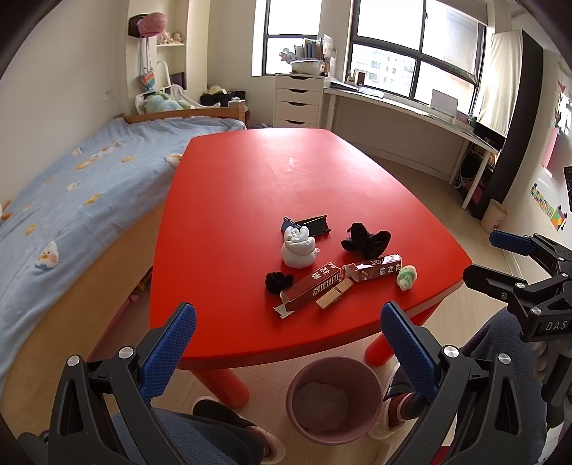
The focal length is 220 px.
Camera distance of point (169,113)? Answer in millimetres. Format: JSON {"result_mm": 1060}
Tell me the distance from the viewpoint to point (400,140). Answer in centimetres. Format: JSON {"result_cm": 177.0}
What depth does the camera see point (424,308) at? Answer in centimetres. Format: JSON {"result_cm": 26.4}
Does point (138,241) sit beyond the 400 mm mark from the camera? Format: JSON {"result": true}
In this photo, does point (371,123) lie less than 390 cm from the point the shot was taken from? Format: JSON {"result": true}
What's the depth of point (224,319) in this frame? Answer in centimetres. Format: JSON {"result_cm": 21.8}
